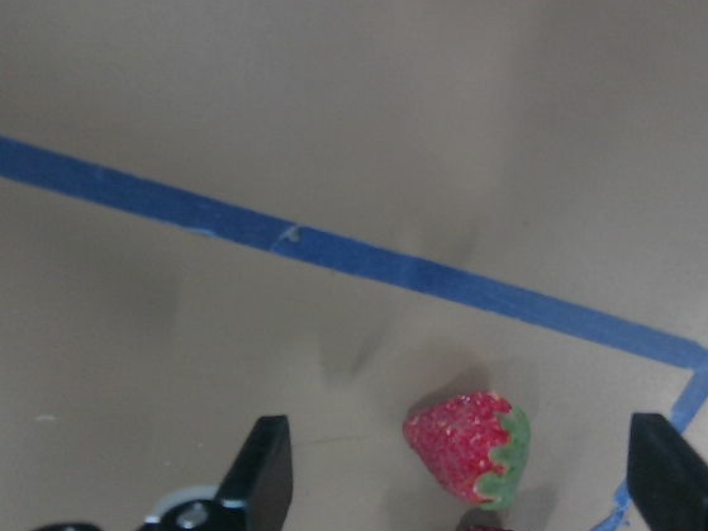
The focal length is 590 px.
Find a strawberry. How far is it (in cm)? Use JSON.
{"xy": [471, 437], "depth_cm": 16.0}
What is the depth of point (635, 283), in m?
0.172
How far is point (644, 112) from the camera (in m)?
0.150
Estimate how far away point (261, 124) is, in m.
0.139
